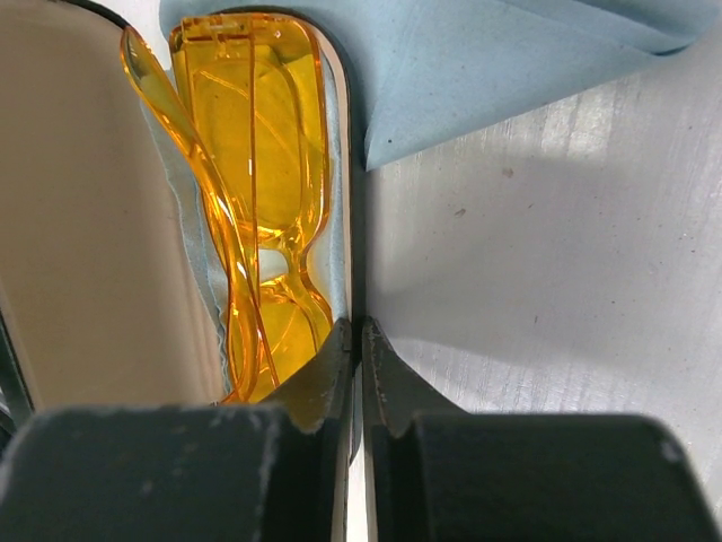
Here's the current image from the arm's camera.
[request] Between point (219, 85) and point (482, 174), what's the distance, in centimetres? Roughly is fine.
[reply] 8
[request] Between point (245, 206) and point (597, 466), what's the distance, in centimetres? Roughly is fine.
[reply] 12
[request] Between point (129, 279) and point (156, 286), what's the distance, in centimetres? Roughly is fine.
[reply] 1
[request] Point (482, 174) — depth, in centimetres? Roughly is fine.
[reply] 12
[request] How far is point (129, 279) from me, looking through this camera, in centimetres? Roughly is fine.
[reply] 14
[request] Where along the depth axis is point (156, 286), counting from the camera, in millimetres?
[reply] 147
